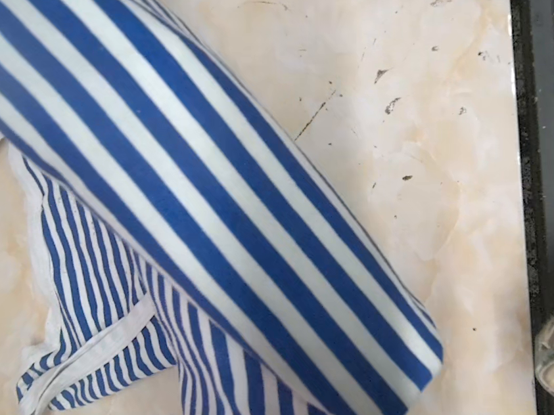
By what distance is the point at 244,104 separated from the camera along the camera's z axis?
10.8cm

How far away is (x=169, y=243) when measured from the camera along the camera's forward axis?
0.10 m

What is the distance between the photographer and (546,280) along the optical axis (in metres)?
0.17

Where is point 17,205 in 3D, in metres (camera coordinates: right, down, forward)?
(-0.170, -0.002, 0.311)

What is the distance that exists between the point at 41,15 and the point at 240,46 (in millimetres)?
135

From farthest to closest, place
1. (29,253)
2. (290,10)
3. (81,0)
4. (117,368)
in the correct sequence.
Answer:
(29,253) → (117,368) → (290,10) → (81,0)

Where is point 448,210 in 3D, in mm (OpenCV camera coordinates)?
(75, 1, 184)

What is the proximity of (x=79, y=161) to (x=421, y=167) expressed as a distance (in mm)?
137

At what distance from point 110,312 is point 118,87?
20.8 centimetres

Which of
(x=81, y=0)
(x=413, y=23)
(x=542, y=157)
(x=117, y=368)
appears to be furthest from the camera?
(x=117, y=368)

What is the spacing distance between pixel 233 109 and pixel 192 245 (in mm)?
31

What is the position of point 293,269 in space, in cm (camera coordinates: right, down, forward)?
(0.5, 1.4, 10.6)

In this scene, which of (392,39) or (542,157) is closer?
(542,157)

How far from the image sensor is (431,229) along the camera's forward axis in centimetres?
18.8

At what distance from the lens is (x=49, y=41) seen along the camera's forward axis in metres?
0.10

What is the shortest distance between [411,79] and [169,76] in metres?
0.12

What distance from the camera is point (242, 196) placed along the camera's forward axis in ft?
0.34

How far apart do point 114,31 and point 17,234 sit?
25.7cm

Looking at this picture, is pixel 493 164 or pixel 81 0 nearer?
pixel 81 0

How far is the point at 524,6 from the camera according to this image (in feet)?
0.54

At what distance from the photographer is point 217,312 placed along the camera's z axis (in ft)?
0.35

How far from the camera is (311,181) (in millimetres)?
113
